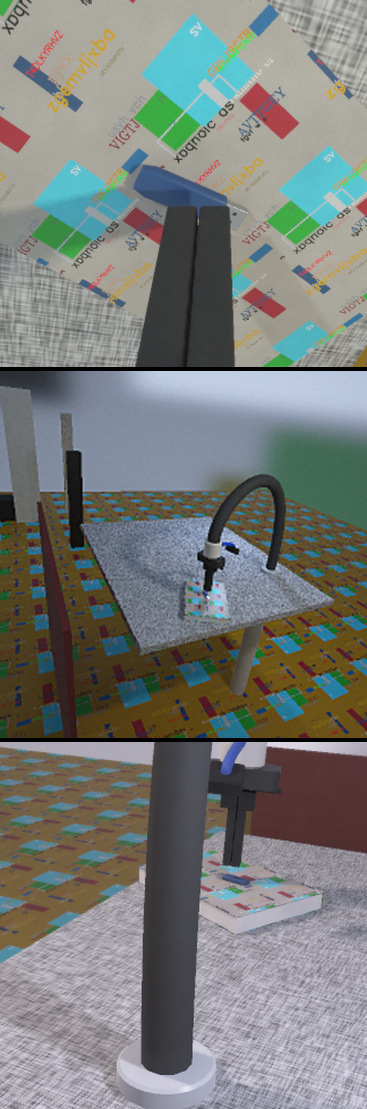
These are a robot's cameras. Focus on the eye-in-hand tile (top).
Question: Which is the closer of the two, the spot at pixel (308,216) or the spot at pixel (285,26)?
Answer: The spot at pixel (285,26).

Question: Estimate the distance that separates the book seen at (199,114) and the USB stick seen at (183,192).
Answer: The distance is about 3.6 centimeters.

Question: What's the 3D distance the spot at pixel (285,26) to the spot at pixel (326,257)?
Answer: I get 12.2 centimeters.

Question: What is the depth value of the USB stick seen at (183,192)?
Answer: The depth is 18.2 centimeters.

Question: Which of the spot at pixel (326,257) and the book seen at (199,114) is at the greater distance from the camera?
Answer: The spot at pixel (326,257) is deeper.

